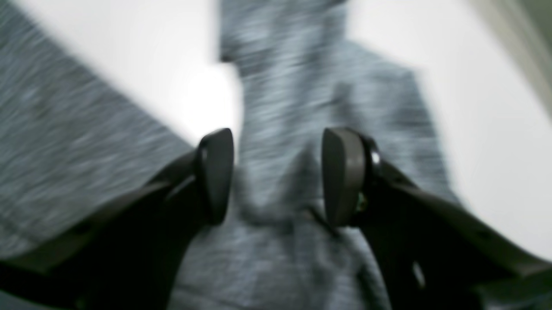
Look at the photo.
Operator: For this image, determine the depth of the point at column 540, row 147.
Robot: 0.24m
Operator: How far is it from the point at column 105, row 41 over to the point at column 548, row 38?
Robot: 0.46m
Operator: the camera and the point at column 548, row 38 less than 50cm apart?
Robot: yes
